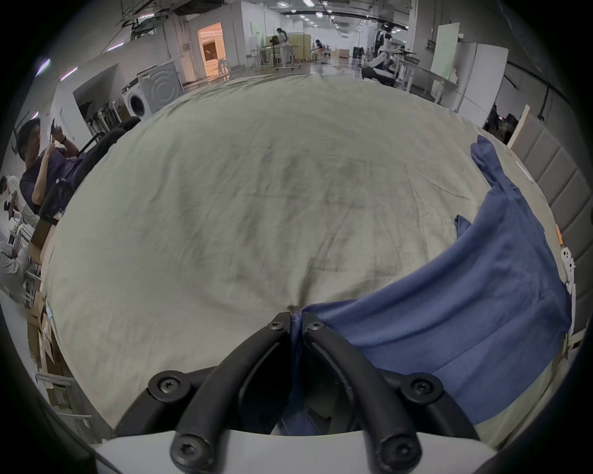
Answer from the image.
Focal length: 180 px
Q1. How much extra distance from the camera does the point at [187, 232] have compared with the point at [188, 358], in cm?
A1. 5.6

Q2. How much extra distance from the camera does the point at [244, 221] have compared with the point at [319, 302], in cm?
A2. 3.7

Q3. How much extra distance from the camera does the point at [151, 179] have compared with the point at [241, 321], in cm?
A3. 9.1

